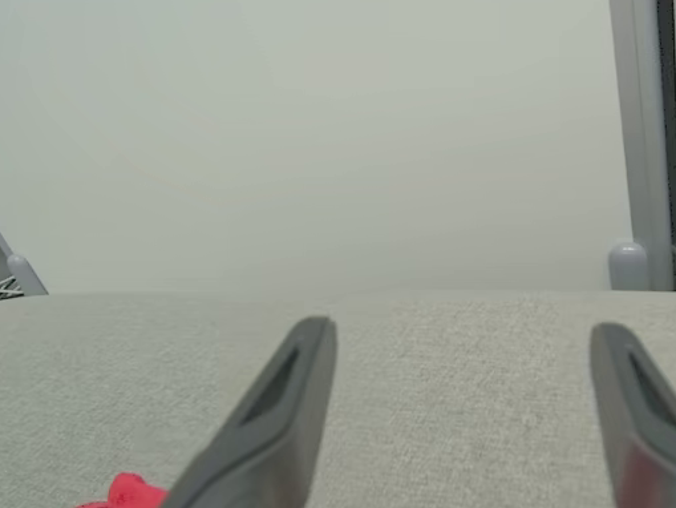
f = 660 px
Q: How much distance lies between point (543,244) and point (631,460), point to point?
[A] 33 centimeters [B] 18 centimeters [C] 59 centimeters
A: [C]
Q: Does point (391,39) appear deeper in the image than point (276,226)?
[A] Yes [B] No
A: [B]
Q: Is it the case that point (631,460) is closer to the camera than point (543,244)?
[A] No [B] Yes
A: [B]
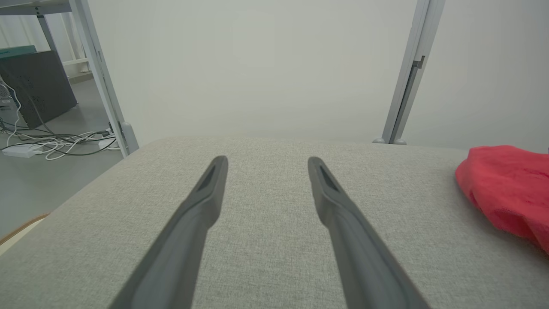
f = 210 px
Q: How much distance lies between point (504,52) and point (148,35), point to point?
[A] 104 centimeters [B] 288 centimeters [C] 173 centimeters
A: [A]
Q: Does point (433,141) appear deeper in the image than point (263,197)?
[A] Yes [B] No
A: [A]
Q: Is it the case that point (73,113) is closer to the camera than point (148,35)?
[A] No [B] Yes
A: [A]
